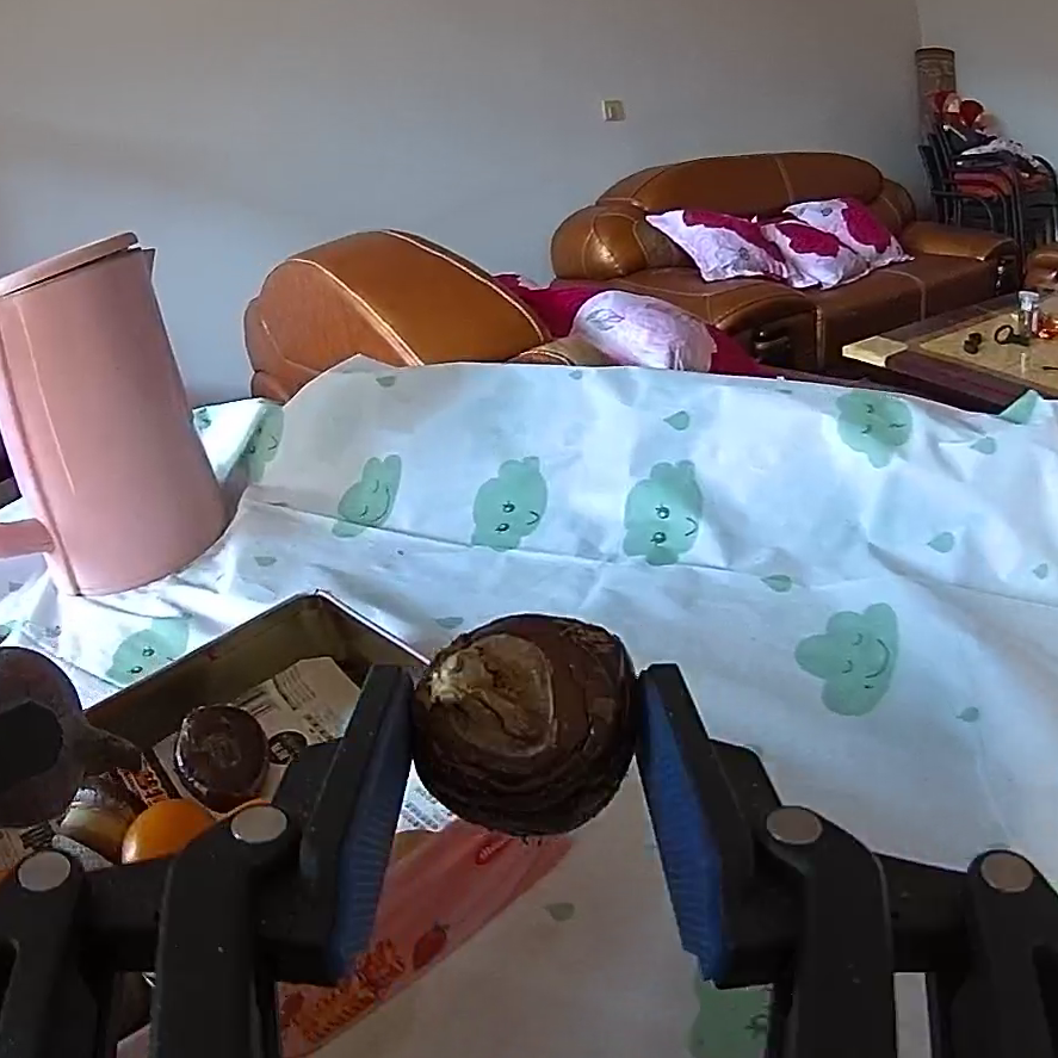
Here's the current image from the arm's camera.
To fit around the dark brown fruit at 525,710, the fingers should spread 3 cm.
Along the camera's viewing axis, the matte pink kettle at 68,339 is 37 cm out.
